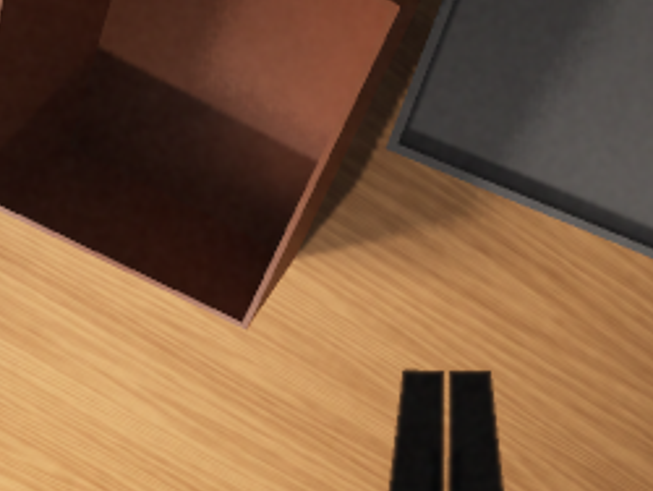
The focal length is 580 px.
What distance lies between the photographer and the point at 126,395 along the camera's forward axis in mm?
486

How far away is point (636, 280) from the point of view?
1.119 ft

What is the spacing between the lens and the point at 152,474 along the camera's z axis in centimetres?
51.7

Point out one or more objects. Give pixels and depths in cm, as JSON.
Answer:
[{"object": "bin", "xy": [168, 69], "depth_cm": 35.9}, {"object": "tray", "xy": [649, 32], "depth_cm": 27.8}]

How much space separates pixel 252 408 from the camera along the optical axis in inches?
18.20

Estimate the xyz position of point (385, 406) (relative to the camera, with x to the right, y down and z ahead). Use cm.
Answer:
(4.7, 11.8, 43.1)

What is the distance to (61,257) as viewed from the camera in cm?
44.3

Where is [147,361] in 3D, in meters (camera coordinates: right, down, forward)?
(-0.126, 0.085, 0.466)

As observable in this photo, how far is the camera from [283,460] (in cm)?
47.8

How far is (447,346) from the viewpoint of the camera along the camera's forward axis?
1.300 feet

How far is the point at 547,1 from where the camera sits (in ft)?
0.938
